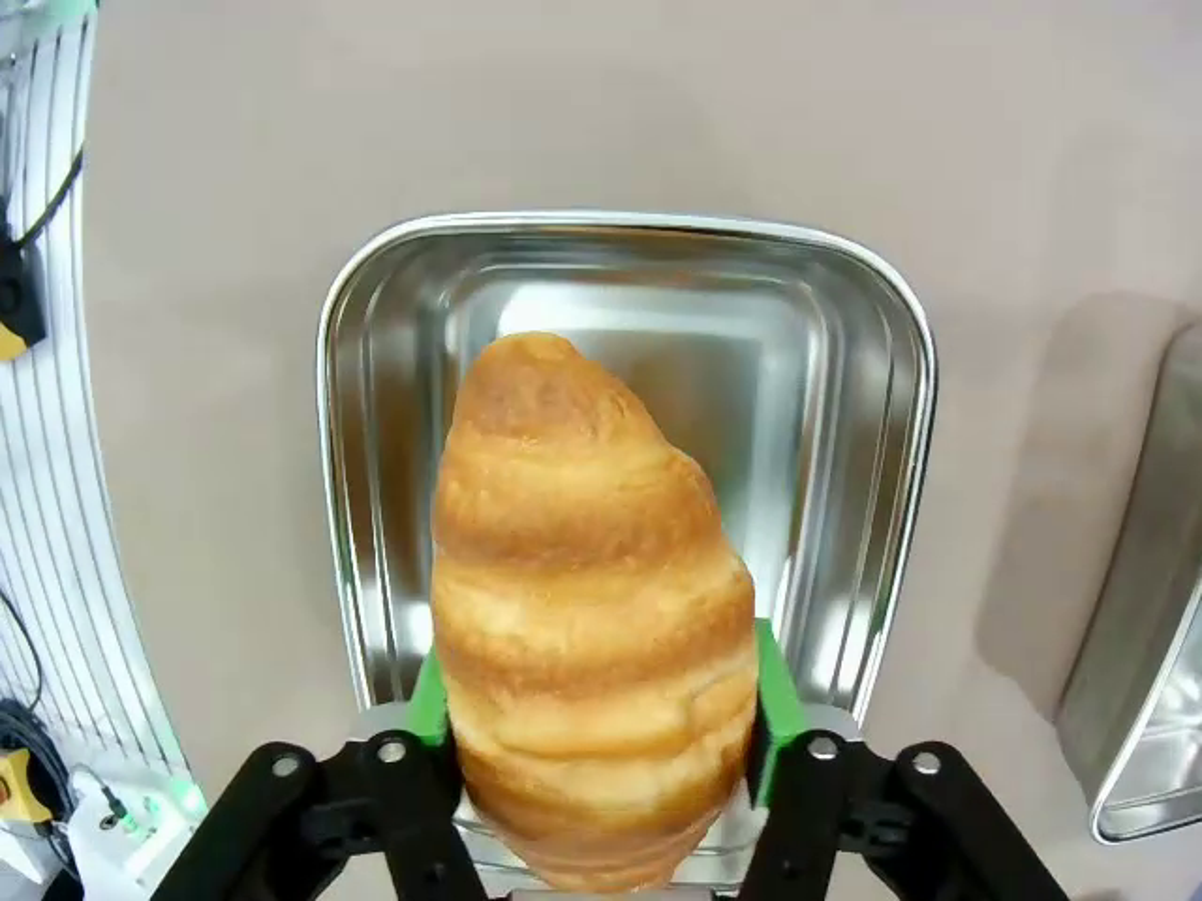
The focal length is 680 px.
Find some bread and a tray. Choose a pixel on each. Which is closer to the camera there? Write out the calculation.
Bread: pixel (594, 599), depth ≈ 9.7 cm
Tray: pixel (774, 346), depth ≈ 17.5 cm
Depths: 9.7 < 17.5
Closer: bread
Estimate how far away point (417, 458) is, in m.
0.183
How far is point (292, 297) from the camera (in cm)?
18.9
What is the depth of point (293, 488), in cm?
20.9
